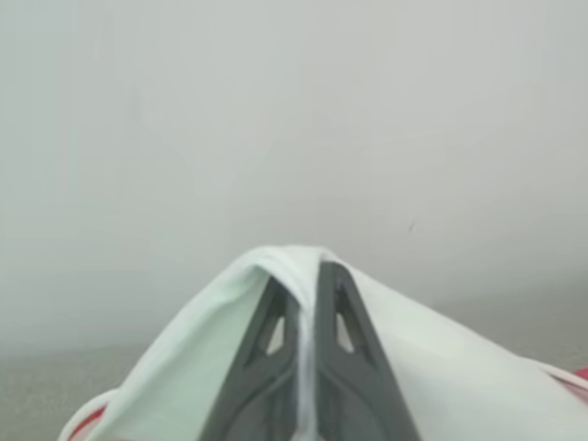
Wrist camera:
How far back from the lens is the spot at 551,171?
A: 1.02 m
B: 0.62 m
B

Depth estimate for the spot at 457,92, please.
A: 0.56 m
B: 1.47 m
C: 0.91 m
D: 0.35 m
A

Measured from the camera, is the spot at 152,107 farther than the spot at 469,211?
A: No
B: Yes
A

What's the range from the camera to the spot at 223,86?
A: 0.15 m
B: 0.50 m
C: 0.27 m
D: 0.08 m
B

